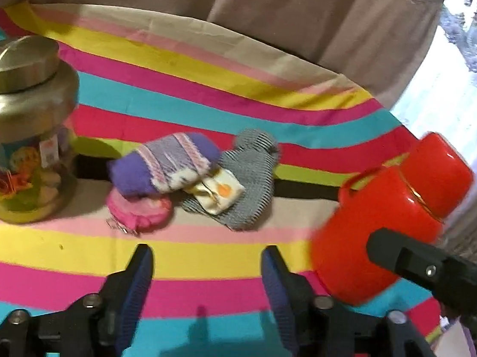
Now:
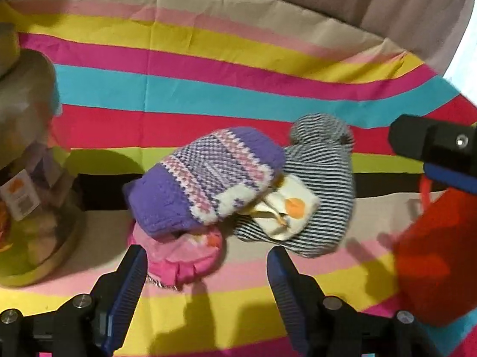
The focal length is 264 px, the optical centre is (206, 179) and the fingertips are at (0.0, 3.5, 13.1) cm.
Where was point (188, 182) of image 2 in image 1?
[153, 163]
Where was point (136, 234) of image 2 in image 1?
[113, 195]
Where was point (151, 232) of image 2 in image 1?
[124, 193]
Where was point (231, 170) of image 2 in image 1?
[182, 159]
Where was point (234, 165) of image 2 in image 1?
[185, 156]
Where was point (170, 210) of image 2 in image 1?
[138, 180]
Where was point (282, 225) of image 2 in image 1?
[214, 201]
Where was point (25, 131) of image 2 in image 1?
[57, 116]
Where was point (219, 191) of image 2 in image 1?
[172, 171]
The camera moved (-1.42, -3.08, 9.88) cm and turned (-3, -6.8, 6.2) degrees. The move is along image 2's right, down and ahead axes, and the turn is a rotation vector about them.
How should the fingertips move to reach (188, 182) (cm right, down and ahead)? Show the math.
In image 1: (153, 163)
Lens distortion: small
Corrected for the turn = (153, 163) rotated by (3, 6.8, -6.2) degrees = (183, 154)
Parallax in y = 154 - 182 = -28 px
Pixels from centre = 154 - 179 = -25 px
Depth = (focal length * move down - pixels from centre * move ahead) / parallax = (264 * (-3.08) - (-25) * 9.88) / (-28) = (-813.12 - (-247)) / (-28) = -566.12 / (-28) = 20.2 cm
Right of the camera = (x - centre x) * depth / focal length = (188 - 206) * 20.2 / 264 = -1.4 cm
Down from the camera = (y - centre y) * depth / focal length = (182 - 179) * 20.2 / 264 = 0.2 cm
From the fingertips = (right, down, depth) - fingertips = (-1.4, 0.2, 20.2) - (0.0, 3.5, 13.1) = (-1.4, -3.3, 7.1) cm
Between the fingers? no
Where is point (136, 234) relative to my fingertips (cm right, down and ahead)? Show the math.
In image 1: (113, 195)
Lens distortion: small
Corrected for the turn = (113, 195) rotated by (3, 6.8, -6.2) degrees = (149, 189)
Parallax in y = 189 - 234 = -45 px
Pixels from centre = 189 - 179 = 10 px
Depth = (focal length * move down - pixels from centre * move ahead) / parallax = (264 * (-3.08) - 10 * 9.88) / (-45) = (-813.12 - 98.8) / (-45) = -911.92 / (-45) = 20.3 cm
Right of the camera ~ -5.6 cm
Down from the camera ~ 4.4 cm
From the fingertips = (right, down, depth) - fingertips = (-5.6, 4.4, 20.3) - (0.0, 3.5, 13.1) = (-5.6, 0.9, 7.2) cm
Between the fingers? no
